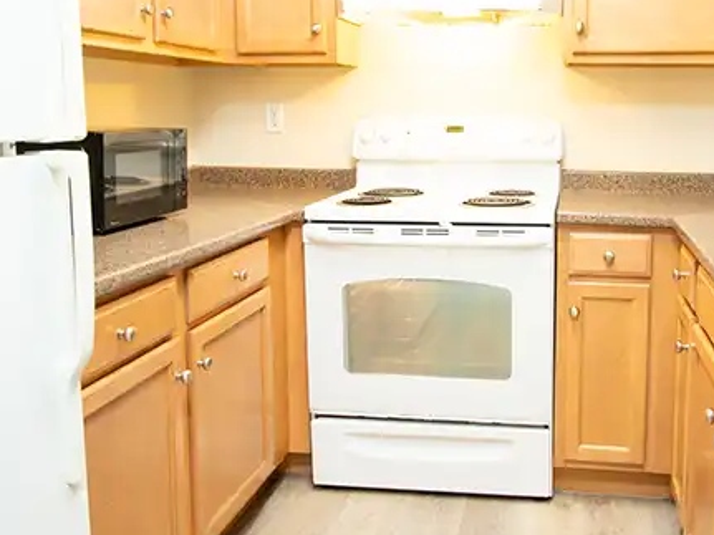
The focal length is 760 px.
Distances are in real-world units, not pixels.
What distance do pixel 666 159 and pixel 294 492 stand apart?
1.74 m

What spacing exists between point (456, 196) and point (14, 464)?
6.14 ft

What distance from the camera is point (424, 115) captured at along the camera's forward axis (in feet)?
9.44

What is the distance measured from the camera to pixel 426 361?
2405 millimetres

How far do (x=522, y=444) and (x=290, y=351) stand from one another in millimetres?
793

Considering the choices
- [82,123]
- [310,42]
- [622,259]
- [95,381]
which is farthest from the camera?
[310,42]

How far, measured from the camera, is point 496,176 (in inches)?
110

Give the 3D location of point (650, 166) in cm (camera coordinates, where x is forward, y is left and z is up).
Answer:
(269, -110, 38)

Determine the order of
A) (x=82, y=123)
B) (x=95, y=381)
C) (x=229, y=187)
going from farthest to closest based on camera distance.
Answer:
(x=229, y=187), (x=95, y=381), (x=82, y=123)

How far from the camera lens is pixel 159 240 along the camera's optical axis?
194 centimetres

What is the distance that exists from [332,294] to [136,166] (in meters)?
0.69

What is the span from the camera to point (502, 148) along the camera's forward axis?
277 centimetres

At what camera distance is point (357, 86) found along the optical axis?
2.94 metres

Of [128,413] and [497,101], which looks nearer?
[128,413]

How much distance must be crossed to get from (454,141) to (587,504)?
134 cm

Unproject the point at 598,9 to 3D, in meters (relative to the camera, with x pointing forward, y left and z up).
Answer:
(2.36, -0.80, 0.86)

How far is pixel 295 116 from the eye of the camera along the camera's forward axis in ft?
9.94

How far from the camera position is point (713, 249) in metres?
1.65

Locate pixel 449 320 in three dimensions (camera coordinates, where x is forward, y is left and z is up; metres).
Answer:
(2.36, -0.30, -0.16)

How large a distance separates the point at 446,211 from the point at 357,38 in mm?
920

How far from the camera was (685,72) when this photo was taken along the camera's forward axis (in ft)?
8.48

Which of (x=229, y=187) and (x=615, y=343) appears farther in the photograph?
(x=229, y=187)

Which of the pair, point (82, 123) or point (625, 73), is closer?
point (82, 123)
